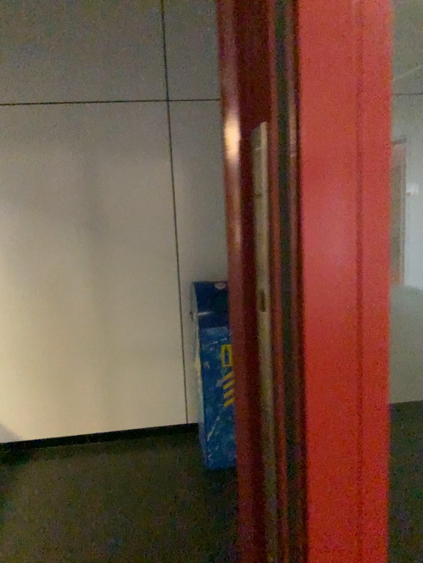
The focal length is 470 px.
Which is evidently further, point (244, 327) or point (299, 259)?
point (244, 327)

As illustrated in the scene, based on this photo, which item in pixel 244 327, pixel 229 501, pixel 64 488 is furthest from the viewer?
pixel 64 488

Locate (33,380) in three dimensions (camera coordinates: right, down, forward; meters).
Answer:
(-1.13, 0.67, 2.99)

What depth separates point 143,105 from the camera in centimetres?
282

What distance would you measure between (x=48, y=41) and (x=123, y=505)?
2595 mm

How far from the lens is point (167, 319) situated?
119 inches

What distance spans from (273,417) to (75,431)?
305 centimetres

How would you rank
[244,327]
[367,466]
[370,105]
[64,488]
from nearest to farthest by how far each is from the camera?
[370,105]
[367,466]
[244,327]
[64,488]

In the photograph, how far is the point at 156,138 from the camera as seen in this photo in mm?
2865

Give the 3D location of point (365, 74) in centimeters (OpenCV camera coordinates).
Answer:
(9, -11, 26)

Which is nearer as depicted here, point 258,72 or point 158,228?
point 258,72

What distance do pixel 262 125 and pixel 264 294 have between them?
0.11 meters

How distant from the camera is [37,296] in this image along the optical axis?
9.60 feet

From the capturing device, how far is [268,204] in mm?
303

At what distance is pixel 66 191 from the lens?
285 centimetres

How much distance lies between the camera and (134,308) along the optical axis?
3.00 meters

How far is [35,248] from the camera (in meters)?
2.88

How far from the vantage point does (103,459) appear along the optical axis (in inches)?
113

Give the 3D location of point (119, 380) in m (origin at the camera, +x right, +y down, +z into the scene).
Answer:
(-0.60, 0.69, 3.06)

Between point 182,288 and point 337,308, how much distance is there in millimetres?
2747

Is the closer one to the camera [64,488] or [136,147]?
[64,488]

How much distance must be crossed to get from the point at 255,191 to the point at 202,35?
9.25 ft

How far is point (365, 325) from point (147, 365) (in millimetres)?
2872
